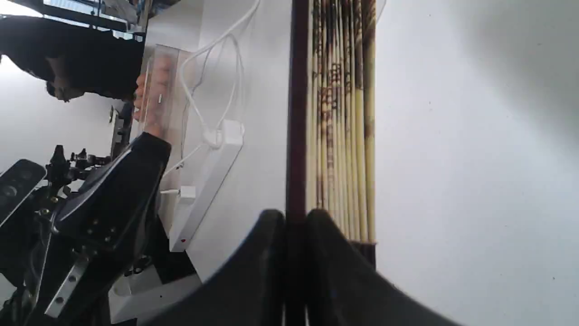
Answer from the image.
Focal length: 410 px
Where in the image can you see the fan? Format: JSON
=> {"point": null}
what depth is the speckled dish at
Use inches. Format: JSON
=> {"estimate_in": null}
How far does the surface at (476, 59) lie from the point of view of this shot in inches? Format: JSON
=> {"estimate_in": 11.4}
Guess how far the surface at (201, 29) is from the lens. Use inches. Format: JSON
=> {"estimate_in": 41.8}
